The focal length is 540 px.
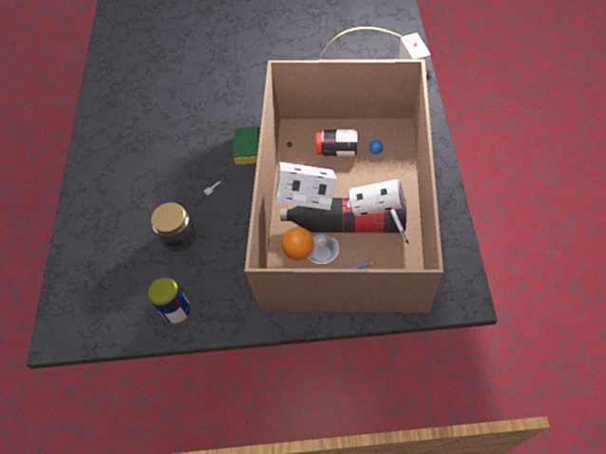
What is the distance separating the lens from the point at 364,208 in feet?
4.122

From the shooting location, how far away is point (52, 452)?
1.950m

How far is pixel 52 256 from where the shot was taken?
142.2 cm

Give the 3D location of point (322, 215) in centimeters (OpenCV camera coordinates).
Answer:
(4.8, -2.9, 132.4)

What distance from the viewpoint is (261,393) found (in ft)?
6.529

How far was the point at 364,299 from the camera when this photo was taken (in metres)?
1.213

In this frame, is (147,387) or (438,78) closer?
(147,387)

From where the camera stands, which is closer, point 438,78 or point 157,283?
point 157,283

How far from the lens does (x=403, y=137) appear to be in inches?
60.16

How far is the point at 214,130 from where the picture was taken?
1.595 meters

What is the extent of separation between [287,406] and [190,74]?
1.182m

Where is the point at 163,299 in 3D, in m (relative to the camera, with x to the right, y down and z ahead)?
(-0.303, 0.157, 1.204)

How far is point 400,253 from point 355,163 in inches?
11.79

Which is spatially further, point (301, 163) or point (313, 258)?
point (301, 163)

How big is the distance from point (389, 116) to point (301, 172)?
17.64 inches

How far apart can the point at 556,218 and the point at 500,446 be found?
133.6cm

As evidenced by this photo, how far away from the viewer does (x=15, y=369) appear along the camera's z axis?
2.113m
